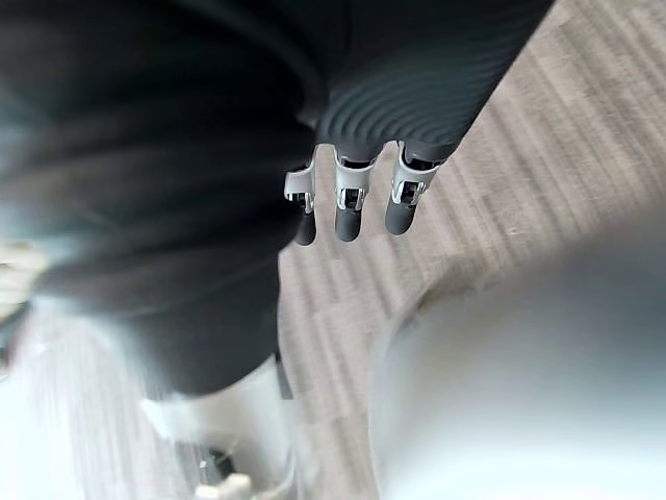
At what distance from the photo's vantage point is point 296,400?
2.351 feet

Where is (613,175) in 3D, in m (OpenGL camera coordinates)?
(0.440, 0.132, -0.480)

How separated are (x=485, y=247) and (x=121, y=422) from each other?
1206 millimetres

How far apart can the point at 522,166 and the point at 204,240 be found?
62.6 centimetres

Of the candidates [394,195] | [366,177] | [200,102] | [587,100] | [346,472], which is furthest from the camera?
[346,472]

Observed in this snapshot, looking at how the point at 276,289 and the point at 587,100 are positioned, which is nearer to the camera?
the point at 276,289

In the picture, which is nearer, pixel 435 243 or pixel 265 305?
pixel 265 305

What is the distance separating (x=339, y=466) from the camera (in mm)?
649

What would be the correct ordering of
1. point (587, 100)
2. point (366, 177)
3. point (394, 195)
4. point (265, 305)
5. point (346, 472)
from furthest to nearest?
point (346, 472) → point (587, 100) → point (394, 195) → point (366, 177) → point (265, 305)

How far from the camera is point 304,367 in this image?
71.6 centimetres

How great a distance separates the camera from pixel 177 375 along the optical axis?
0.200ft

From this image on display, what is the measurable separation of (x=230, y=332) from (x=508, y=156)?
0.63 metres

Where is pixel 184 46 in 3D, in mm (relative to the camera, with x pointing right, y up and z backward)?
(-19, 29, -42)

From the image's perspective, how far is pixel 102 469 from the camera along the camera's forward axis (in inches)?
42.06

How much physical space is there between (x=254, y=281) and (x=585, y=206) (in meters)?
0.61

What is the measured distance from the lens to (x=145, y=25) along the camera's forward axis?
0.04 meters

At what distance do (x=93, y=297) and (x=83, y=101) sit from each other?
0.03 meters

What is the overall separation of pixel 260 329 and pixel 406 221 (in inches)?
5.38

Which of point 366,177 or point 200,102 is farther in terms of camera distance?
point 366,177

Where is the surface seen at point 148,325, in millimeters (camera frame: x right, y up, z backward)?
(-33, -12, -58)

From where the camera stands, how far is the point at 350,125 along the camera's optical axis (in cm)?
8.2

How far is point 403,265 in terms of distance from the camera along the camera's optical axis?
2.053 ft

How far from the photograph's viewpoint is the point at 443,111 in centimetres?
8.1
